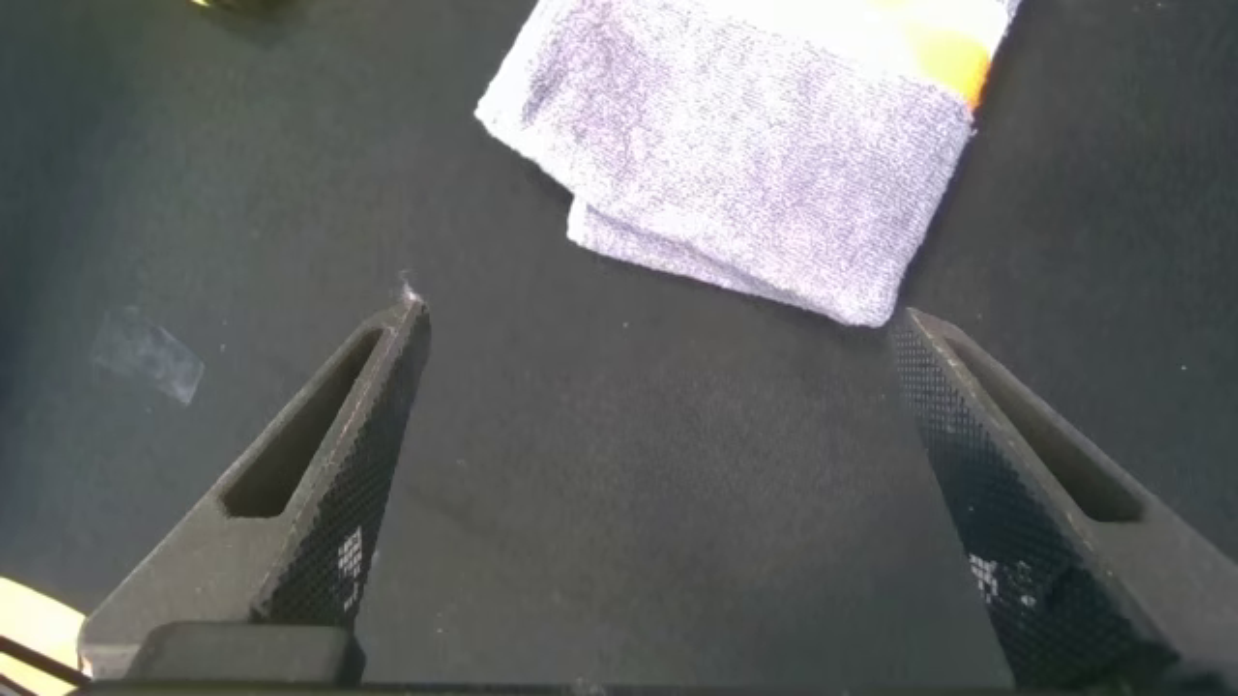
Query: How much jaw opening does the small tape scrap require? Use a full sentence.
Result: The small tape scrap is approximately 1 in in width.
Query: Quick one: depth of the grey towel? Use a full sentence.
Result: The distance between the lens and the grey towel is 9 in.
Query: How far off is the small tape scrap from whoever took this picture? Use a full sentence.
Result: From the lens, the small tape scrap is about 12 in away.
